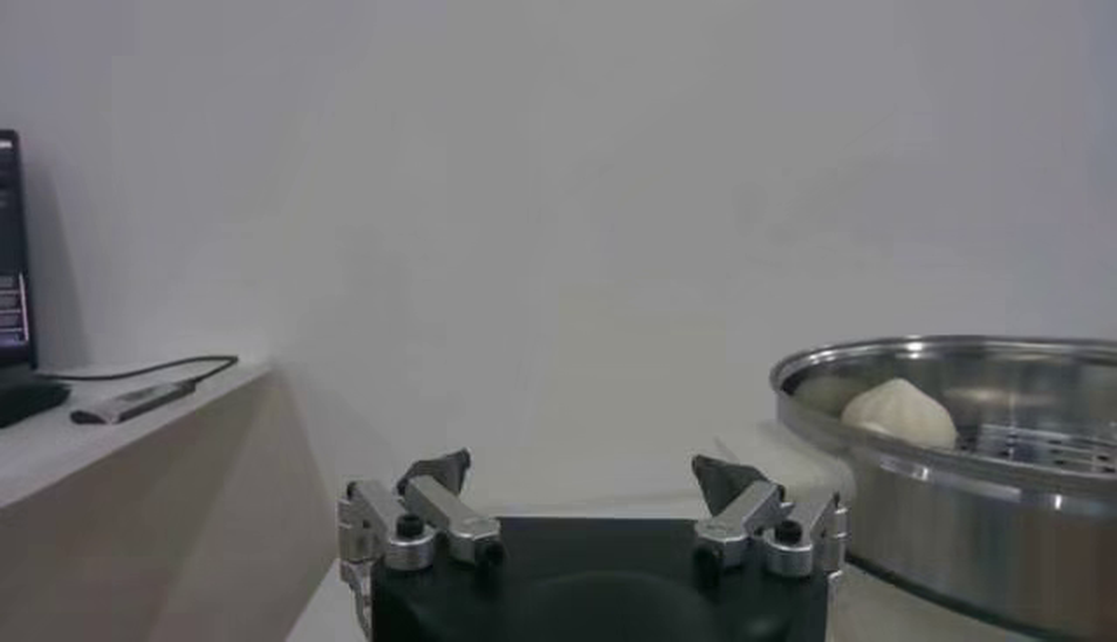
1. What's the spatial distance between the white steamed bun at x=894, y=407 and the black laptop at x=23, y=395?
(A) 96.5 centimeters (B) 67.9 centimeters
B
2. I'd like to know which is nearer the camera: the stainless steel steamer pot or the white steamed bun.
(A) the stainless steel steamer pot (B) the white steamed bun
A
